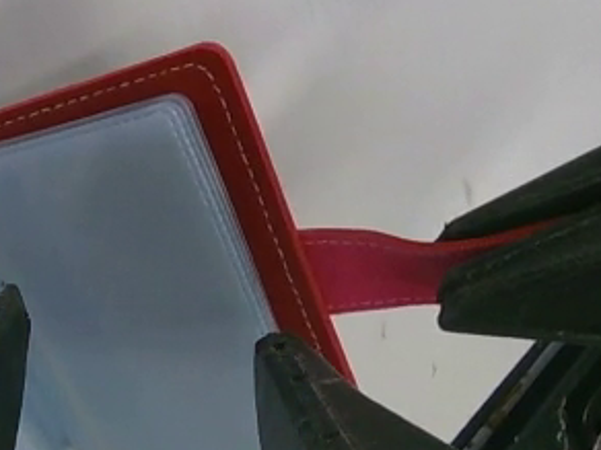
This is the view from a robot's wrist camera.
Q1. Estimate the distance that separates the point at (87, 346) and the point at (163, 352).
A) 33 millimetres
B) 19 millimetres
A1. B

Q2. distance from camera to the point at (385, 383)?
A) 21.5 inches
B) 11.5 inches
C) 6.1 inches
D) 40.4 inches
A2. B

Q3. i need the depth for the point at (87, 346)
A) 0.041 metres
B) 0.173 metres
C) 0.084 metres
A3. B

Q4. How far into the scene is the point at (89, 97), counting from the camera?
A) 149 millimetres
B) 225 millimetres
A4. A

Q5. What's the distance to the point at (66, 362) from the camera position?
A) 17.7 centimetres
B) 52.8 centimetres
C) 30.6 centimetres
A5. A

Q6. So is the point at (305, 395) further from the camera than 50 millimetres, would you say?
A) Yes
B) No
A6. A

